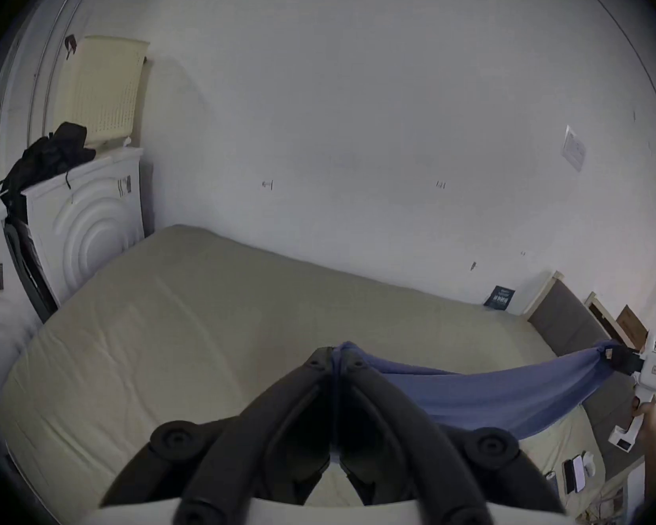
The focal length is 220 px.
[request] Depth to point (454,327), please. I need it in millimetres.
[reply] 784
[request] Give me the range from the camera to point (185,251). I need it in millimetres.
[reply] 733
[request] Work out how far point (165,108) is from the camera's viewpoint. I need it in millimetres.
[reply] 663
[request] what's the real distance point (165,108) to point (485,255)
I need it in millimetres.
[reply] 1616
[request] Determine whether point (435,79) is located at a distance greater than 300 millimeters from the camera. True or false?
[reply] True
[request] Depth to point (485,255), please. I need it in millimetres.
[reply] 886
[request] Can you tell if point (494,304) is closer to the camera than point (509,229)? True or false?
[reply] False
